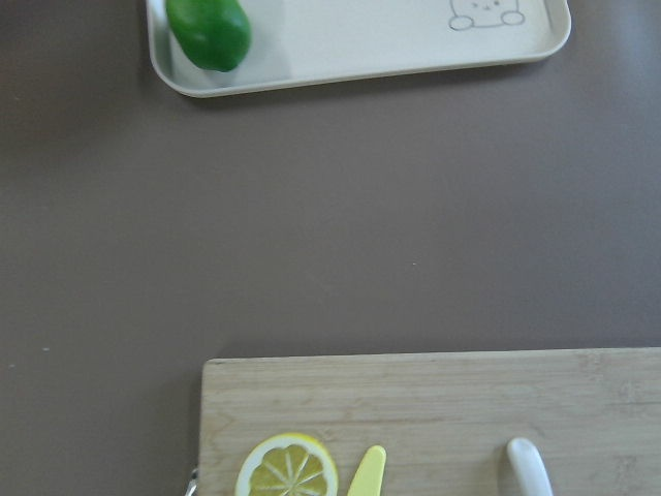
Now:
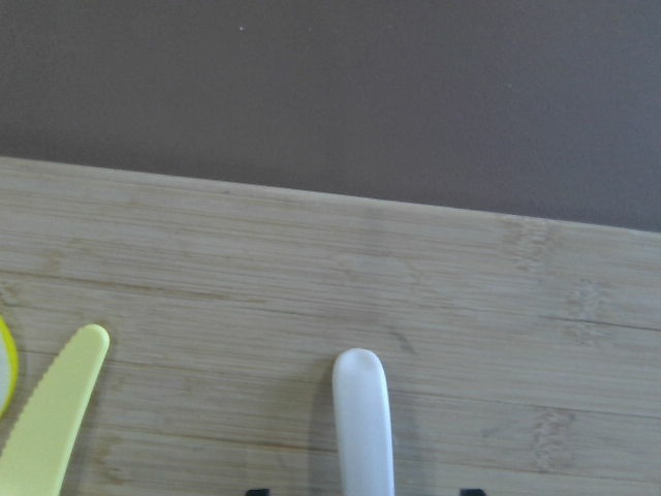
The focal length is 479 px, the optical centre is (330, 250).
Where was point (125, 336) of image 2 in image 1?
[391, 450]
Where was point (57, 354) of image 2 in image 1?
[358, 466]
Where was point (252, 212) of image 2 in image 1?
[447, 369]
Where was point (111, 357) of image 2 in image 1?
[386, 463]
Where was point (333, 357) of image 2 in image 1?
[503, 445]
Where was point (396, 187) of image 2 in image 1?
[511, 340]
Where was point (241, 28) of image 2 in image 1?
[413, 263]
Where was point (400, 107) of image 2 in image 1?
[505, 295]
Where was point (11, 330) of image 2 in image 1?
[331, 456]
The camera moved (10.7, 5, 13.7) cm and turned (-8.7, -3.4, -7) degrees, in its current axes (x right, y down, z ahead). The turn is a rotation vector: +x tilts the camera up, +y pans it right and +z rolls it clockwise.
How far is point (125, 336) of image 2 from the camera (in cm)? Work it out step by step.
Same point in image 1: (391, 450)
Lens distortion: small
Without the rotation = (391, 450) rotated by (8.7, 3.4, 7) degrees = (397, 378)
Disparity in x = 397 - 125 = 272 px
Pixels from centre = 397 - 330 = 67 px
Depth = (focal length * move right - pixels from centre * move ahead) / disparity = (479 * 10.7 - 67 * 13.7) / 272 = (5125.3 - 917.9) / 272 = 4207.4 / 272 = 15.5 cm
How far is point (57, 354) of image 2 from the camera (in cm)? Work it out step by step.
Same point in image 1: (358, 466)
Lens distortion: small
Without the rotation = (358, 466) rotated by (8.7, 3.4, 7) degrees = (363, 388)
Disparity in x = 363 - 57 = 306 px
Pixels from centre = 363 - 330 = 33 px
Depth = (focal length * move right - pixels from centre * move ahead) / disparity = (479 * 10.7 - 33 * 13.7) / 306 = (5125.3 - 452.1) / 306 = 4673.2 / 306 = 15.3 cm
